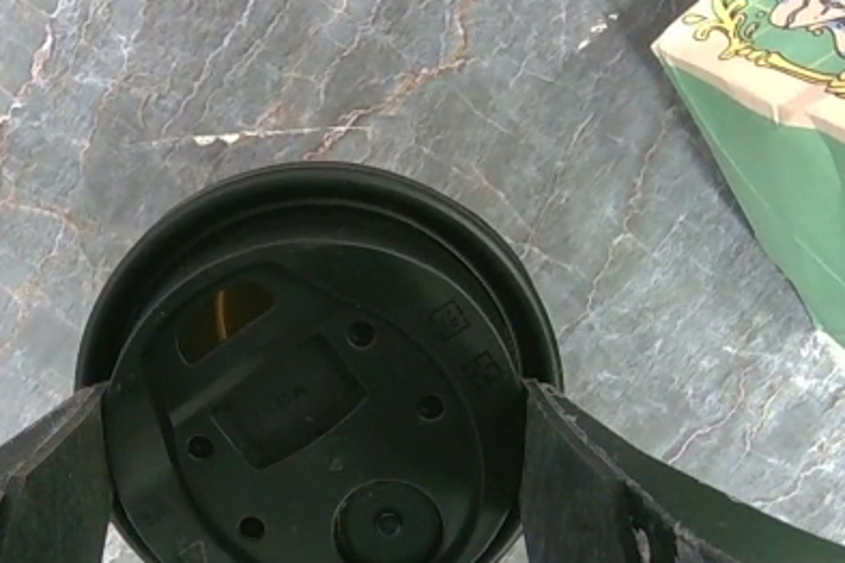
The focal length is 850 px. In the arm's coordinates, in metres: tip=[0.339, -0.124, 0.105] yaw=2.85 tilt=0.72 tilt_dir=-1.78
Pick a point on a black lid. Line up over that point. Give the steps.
Black lid: at (317, 396)
Spot straight below the gripper: (319, 406)
Offset right in the image ≈ -0.001 m
Offset up in the image ≈ 0.003 m
Image right, in the arm's axes = (cos(yaw), sin(yaw)) = (cos(2.85), sin(2.85)) = (-0.958, 0.287)
Image up, in the arm's axes = (-sin(yaw), cos(yaw)) = (-0.287, -0.958)
Move = offset right · image right + offset up · image up = -0.001 · (-0.958, 0.287) + 0.003 · (-0.287, -0.958) = (0.000, -0.003) m
Target = tip + move = (0.339, -0.124) + (0.000, -0.003) = (0.339, -0.127) m
Distance to move = √(0.000² + (-0.003)²) = 0.003 m
Lined up before the move (within 0.02 m)? 0.003 < 0.02, so yes
